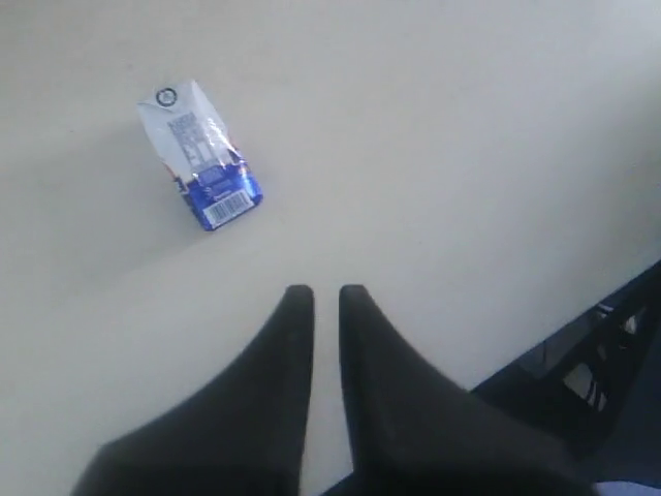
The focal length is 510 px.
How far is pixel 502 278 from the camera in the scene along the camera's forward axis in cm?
45.0

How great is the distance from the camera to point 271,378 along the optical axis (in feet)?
0.267

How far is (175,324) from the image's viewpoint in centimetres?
39.1

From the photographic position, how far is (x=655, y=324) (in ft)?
1.623

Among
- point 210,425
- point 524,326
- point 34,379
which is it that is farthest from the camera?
point 524,326

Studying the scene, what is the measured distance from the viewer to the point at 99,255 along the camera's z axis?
0.387m

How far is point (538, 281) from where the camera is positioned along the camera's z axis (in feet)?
1.500

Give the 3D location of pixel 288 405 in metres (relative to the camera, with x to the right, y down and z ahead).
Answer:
(-0.006, 0.027, 0.076)

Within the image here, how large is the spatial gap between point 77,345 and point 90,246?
0.240ft

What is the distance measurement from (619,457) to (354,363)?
0.523 meters

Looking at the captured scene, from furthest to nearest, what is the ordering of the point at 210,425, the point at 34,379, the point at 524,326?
the point at 524,326, the point at 34,379, the point at 210,425

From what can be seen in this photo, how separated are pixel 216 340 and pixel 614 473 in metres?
0.400

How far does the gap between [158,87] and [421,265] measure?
261 mm

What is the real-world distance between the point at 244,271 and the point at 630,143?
383 millimetres

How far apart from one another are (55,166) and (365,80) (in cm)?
25.8

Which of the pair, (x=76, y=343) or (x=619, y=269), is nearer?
(x=76, y=343)

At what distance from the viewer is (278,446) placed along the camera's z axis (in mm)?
60

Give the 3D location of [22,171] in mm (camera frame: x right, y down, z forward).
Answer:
(-228, -40, 383)

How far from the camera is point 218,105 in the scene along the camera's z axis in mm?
417

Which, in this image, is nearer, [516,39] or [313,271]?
[313,271]

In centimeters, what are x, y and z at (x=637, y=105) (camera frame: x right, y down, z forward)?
(29.8, -11.5, 49.5)

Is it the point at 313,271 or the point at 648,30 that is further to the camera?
the point at 648,30

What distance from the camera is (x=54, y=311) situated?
0.376 meters
